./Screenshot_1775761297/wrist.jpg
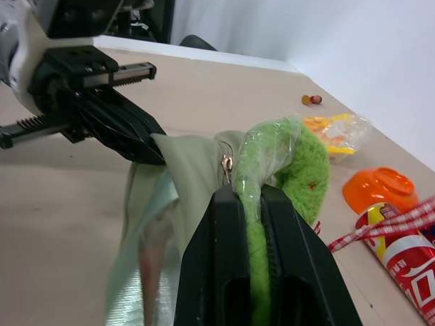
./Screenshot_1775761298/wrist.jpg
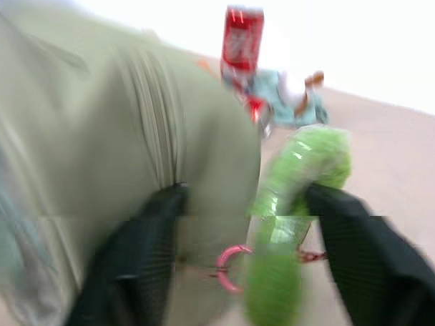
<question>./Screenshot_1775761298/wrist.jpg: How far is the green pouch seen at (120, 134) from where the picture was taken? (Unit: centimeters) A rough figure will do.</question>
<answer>around 9 cm</answer>
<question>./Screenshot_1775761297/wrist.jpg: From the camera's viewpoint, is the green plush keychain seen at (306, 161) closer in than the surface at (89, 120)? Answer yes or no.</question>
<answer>yes</answer>
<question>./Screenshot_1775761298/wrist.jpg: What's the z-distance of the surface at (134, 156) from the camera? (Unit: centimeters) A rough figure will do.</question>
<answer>around 9 cm</answer>
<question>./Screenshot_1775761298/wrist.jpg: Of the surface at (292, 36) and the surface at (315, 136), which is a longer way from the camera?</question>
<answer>the surface at (292, 36)</answer>
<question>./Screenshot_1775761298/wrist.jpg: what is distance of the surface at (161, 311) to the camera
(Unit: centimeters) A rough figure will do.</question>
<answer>around 7 cm</answer>
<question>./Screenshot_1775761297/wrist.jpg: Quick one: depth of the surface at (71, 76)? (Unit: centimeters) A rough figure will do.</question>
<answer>around 17 cm</answer>
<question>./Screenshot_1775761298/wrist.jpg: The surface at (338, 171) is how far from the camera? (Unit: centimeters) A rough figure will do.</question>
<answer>around 11 cm</answer>
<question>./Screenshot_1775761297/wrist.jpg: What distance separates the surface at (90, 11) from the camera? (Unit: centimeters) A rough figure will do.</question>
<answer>around 17 cm</answer>
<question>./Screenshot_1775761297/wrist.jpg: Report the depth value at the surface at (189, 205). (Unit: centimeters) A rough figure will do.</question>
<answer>around 11 cm</answer>
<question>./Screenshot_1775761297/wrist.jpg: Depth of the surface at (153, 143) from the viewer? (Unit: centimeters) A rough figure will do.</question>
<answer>around 16 cm</answer>
